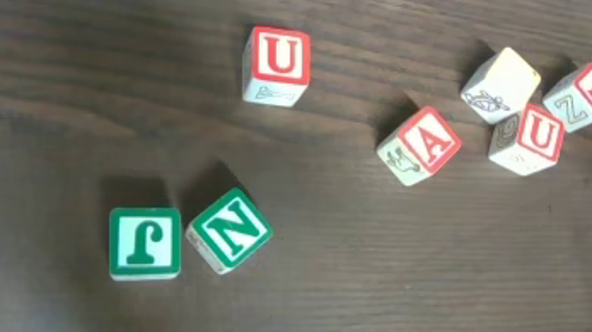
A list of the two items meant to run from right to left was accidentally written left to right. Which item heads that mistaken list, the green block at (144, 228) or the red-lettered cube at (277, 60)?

The green block

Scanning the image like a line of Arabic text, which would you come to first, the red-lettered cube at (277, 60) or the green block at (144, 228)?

The red-lettered cube

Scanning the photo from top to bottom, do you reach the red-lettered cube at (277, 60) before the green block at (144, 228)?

Yes

